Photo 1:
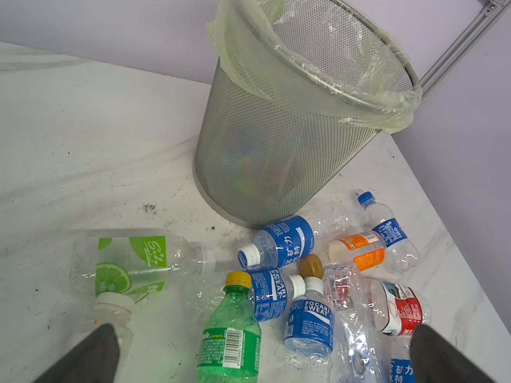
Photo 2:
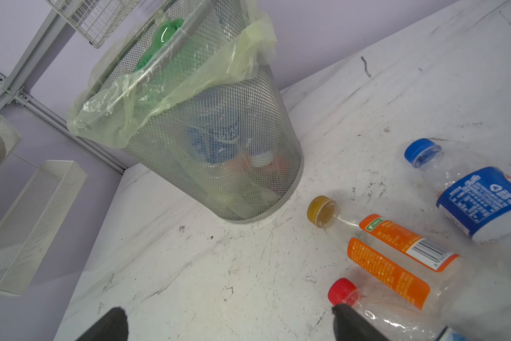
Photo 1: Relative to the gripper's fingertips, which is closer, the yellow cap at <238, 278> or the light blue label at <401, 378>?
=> The yellow cap.
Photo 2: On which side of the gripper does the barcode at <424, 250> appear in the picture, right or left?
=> Right.
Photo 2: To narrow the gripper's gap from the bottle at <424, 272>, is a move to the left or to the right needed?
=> Right.
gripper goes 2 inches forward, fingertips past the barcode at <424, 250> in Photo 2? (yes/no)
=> No.
